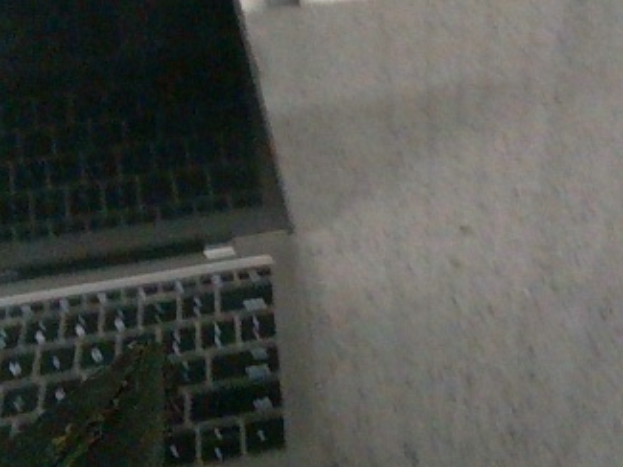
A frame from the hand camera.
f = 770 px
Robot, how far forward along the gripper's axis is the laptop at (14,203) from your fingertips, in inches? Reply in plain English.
Close to 8.7 inches.
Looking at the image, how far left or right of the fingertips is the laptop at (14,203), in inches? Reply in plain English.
About 7.2 inches to the left.
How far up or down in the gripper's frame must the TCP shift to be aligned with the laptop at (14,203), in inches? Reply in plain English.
Go 4.2 inches down.
